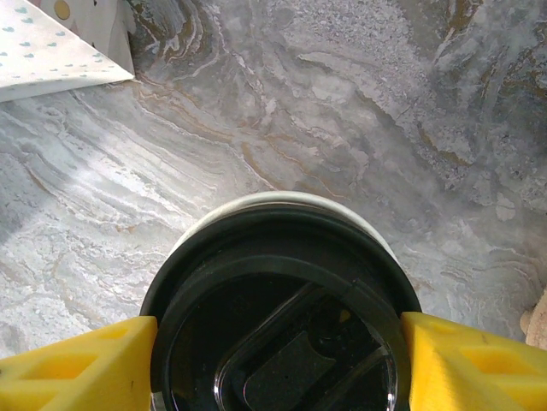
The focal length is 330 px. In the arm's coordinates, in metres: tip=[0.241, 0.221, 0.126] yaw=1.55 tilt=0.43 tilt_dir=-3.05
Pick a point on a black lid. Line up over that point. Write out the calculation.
Black lid: at (282, 317)
Where the gripper would land: (278, 332)
Gap right in the image ≈ 0.002 m
Gap up in the image ≈ 0.006 m
Image right, in the arm's axes = (cos(yaw), sin(yaw)) = (cos(1.55), sin(1.55)) = (0.021, 1.000)
Image up, in the arm's axes = (-sin(yaw), cos(yaw)) = (-1.000, 0.021)
Move = gap right × image right + gap up × image up = 0.002 × (0.021, 1.000) + 0.006 × (-1.000, 0.021) = (-0.006, 0.002) m
Goal = tip + move = (0.241, 0.221) + (-0.006, 0.002) = (0.235, 0.223) m
Length of the move = √((-0.006)² + 0.002²) = 0.006 m
Lined up before moving (within 0.02 m)? 0.006 < 0.02, so yes
